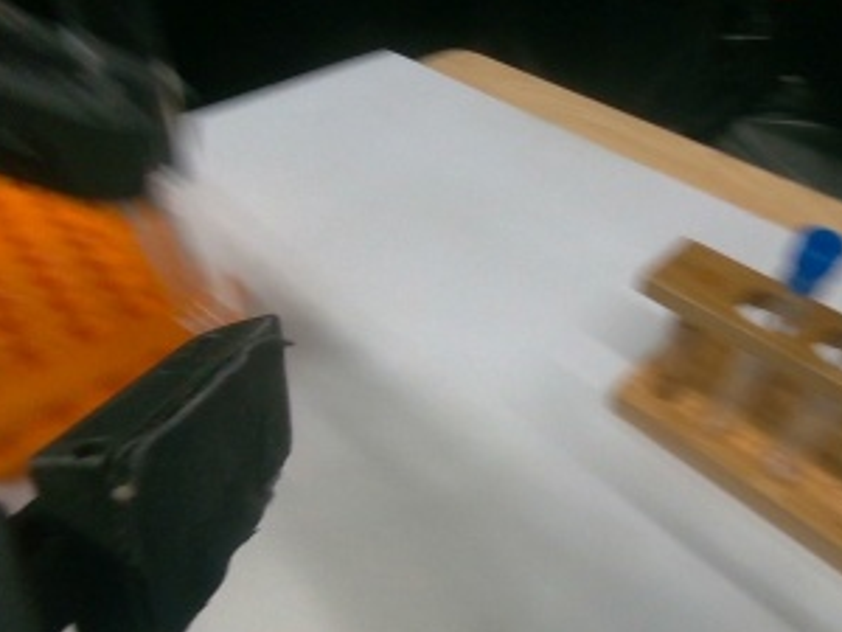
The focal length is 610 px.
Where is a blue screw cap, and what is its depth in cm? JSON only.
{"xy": [823, 251], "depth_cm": 18.8}
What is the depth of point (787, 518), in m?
0.243
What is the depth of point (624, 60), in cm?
151.4
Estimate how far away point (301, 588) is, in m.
0.229
